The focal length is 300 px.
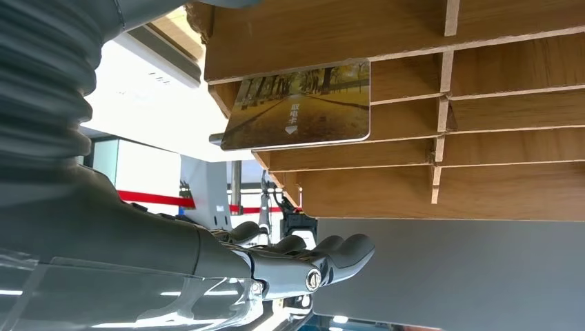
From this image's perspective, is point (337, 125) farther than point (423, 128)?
No

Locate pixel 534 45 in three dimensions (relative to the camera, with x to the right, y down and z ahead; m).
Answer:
(0.095, -0.048, 0.115)

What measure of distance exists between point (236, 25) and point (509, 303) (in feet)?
1.072

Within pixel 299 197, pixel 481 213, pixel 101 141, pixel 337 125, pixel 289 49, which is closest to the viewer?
pixel 337 125

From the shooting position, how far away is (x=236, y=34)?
0.131 meters

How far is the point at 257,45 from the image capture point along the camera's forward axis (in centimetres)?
12.6

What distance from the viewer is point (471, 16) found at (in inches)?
3.87

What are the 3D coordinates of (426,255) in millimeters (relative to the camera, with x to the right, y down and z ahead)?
(138, 89, 303)

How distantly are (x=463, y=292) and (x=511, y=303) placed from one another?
40mm

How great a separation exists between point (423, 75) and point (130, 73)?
0.709ft

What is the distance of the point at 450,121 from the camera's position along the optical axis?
0.139 metres

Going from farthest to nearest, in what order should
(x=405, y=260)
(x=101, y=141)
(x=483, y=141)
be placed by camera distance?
(x=101, y=141)
(x=405, y=260)
(x=483, y=141)

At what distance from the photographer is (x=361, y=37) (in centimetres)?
11.1

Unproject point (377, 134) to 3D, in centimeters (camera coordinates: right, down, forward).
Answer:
(4.4, -1.8, 15.2)

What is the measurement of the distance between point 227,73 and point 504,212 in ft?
0.623

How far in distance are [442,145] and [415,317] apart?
0.219 m

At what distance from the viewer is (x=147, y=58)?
0.217 metres

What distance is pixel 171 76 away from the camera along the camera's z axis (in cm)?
24.0

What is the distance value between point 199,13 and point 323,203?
0.153 meters

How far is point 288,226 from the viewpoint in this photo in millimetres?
2328

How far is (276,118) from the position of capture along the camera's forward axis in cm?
10.9

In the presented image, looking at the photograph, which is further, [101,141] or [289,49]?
[101,141]

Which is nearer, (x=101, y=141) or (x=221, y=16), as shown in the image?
(x=221, y=16)
